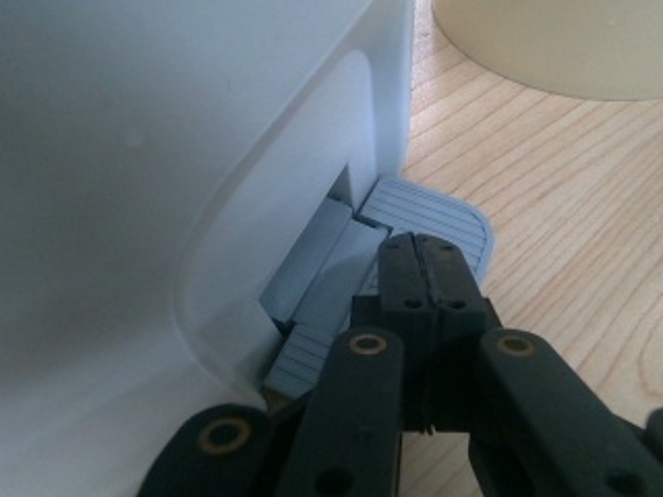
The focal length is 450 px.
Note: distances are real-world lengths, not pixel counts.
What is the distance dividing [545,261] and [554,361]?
0.215 feet

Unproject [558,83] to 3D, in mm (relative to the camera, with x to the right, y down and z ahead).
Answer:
(78, -57, 148)

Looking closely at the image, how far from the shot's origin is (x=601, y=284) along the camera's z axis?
11.5 cm

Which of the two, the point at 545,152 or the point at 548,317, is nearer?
the point at 548,317

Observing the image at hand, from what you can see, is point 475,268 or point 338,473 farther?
point 475,268

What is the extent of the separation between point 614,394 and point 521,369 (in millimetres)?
58

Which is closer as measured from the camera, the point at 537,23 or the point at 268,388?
the point at 268,388

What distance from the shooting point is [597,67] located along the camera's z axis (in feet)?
0.45

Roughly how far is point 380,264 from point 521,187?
7.1cm

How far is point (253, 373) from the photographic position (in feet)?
0.28

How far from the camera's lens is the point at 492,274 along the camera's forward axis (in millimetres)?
121

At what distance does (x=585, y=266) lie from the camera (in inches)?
4.68

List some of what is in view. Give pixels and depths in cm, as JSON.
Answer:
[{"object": "grey pedal", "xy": [427, 214], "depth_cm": 12.3}]

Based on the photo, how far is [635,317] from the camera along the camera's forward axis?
0.11 m

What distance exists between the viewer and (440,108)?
154 mm

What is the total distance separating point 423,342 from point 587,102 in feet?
0.40

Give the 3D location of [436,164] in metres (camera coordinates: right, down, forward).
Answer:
(0.034, -0.027, 0.143)

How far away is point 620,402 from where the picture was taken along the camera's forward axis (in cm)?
10.0
